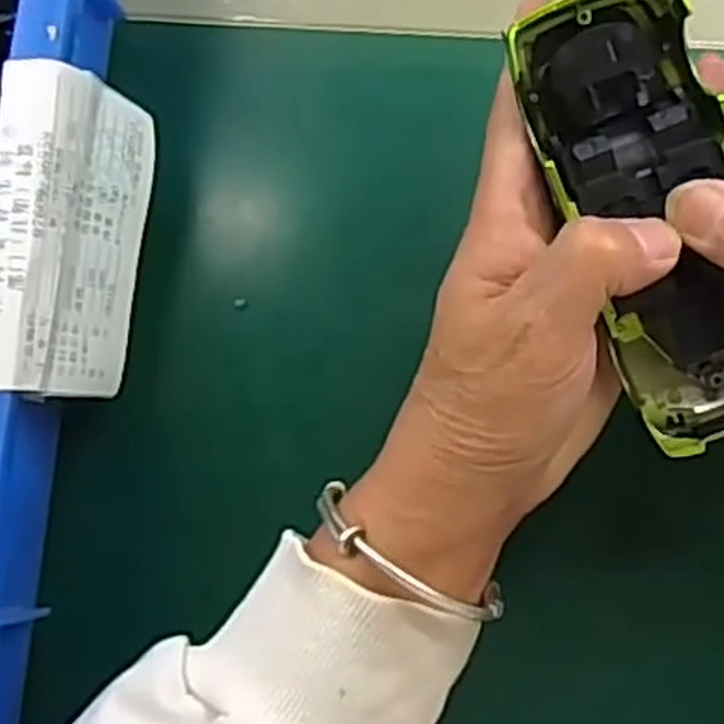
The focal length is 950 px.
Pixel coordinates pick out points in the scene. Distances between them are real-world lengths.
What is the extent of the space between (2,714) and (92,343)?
0.117 meters

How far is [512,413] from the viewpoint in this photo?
25.1 cm

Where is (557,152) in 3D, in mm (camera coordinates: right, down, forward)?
(55, -59, 257)

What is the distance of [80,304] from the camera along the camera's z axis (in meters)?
0.320

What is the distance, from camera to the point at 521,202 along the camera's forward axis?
260mm

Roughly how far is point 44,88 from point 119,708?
180 millimetres

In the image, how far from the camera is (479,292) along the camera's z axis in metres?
0.256

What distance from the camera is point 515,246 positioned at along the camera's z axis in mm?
256

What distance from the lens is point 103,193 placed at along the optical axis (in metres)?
0.327

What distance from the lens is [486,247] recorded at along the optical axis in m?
0.259

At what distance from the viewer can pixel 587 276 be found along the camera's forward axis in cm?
23.7

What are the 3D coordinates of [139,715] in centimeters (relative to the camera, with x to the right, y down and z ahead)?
(-5.7, 9.3, 28.3)

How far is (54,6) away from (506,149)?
0.494 feet

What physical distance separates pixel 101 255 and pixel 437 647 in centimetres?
16.5

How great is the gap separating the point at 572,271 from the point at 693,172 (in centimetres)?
5.0

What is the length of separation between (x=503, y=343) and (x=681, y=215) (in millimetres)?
61

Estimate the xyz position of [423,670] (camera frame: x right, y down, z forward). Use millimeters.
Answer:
(19, 87, 288)

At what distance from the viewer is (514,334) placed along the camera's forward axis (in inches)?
9.66
